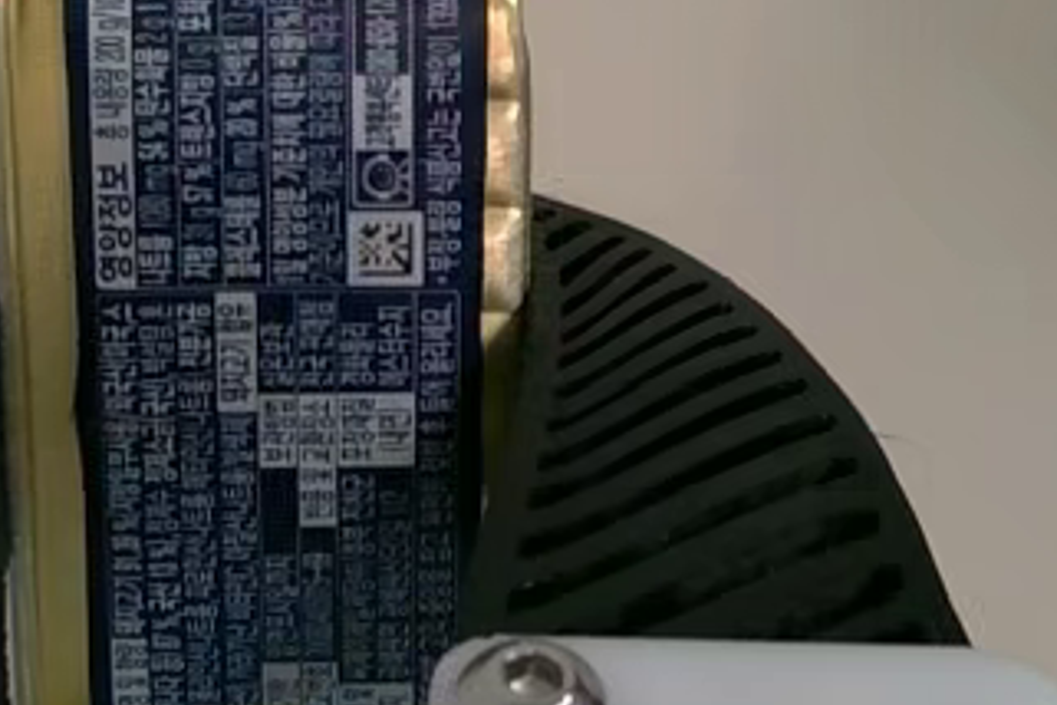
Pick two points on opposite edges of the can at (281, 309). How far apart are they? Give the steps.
Actual size ≈ 4.5 cm
Edge pixels: (10, 322), (520, 298)
Size in the image = sqrt((520 - 10)^2 + (322 - 298)^2) = 511 px
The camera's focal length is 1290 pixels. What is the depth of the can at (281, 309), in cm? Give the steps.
Distance = focal length * actual size / size in the image = 1290 * 4.5 / 511 = 11.4 cm
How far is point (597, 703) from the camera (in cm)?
6.7
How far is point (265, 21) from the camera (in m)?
0.11
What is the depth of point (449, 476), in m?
0.12
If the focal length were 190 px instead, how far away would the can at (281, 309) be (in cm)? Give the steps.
Distance = focal length * actual size / size in the image = 190 * 4.5 / 511 = 1.7 cm
